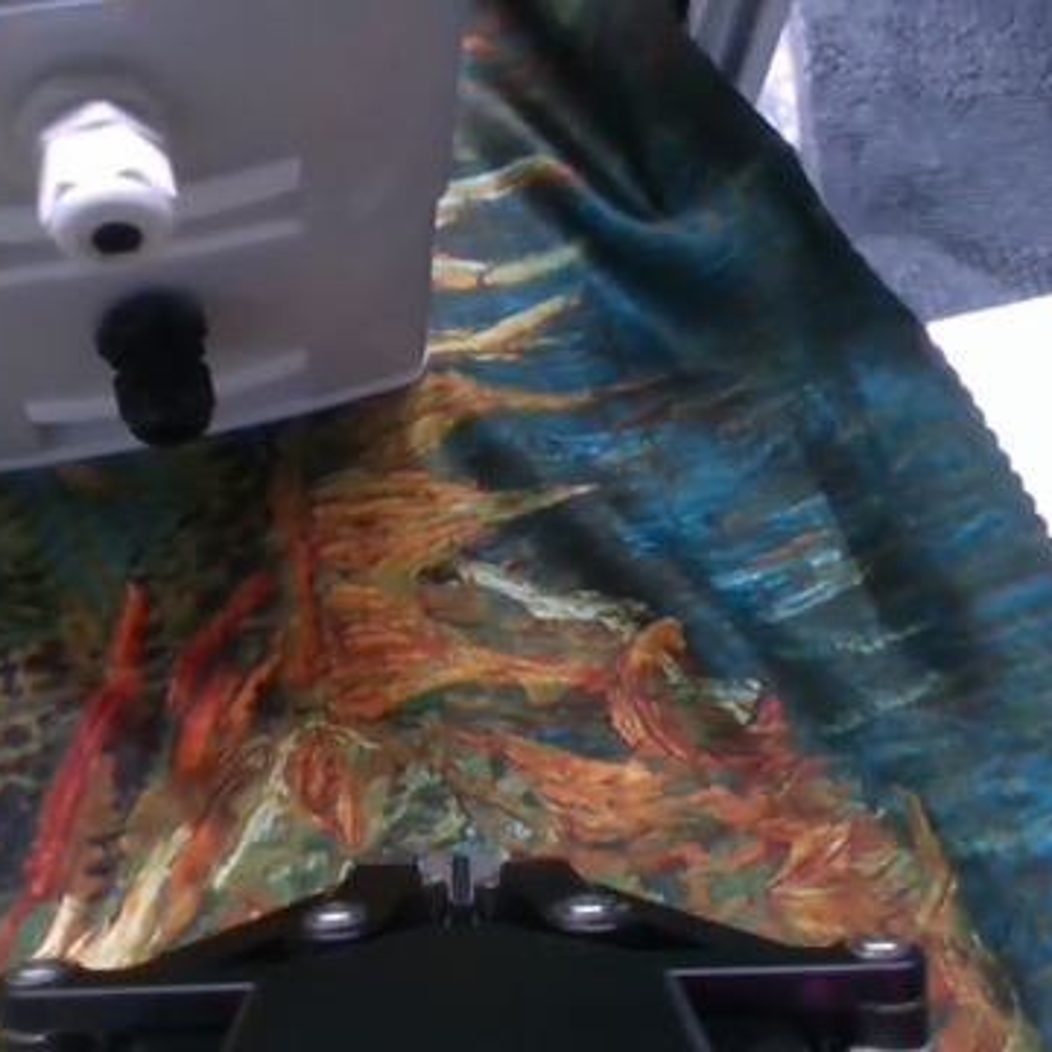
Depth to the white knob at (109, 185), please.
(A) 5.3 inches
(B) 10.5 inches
(B)
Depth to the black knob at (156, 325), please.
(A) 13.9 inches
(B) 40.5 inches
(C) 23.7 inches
(A)
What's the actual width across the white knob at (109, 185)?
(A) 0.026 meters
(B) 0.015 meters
(A)
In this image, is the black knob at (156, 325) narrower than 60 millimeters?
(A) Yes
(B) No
(A)
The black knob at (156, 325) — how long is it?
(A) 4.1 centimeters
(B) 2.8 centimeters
(A)
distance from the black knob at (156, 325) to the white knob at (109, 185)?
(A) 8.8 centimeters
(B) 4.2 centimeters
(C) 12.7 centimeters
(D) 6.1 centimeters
(A)
